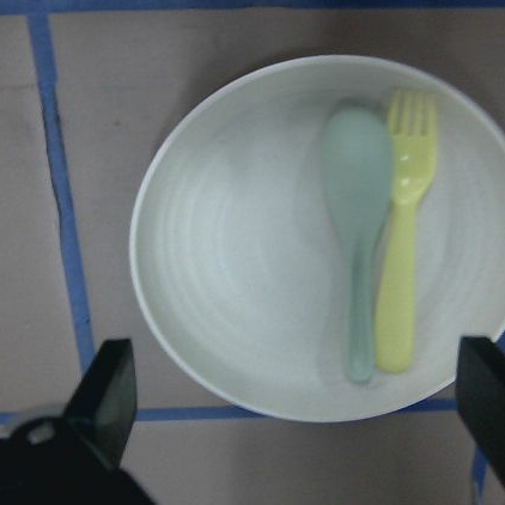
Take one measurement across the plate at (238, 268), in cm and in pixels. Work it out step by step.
Physical size ≈ 19.4 cm
Edges: (188, 373), (471, 103)
Size in the image = √((471 - 188)² + (373 - 103)²) = 391 px
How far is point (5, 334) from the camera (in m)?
0.317
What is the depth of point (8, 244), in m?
0.298
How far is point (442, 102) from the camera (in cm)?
26.2
